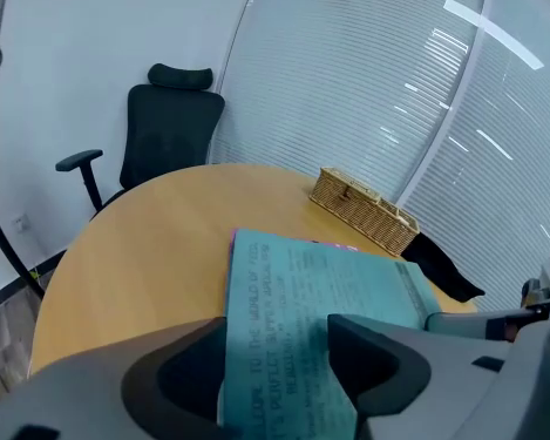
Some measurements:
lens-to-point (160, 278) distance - 7.2 in
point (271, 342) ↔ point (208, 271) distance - 5.9 in
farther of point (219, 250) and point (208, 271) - point (219, 250)
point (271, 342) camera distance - 3.5 in
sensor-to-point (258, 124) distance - 33.0 in
